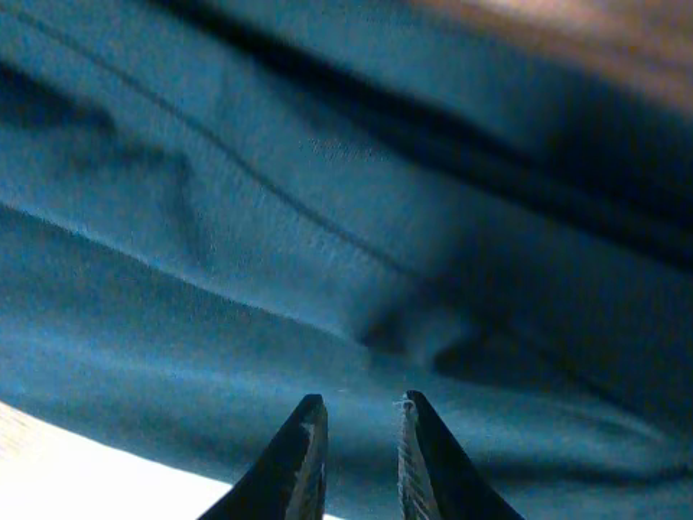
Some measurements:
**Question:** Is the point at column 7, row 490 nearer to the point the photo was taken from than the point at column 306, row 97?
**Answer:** no

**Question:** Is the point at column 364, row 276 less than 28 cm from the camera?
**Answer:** yes

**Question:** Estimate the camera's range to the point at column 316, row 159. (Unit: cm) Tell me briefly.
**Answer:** 12.0 cm.

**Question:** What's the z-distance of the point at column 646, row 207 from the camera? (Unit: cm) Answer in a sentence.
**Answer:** It's about 10.3 cm away.

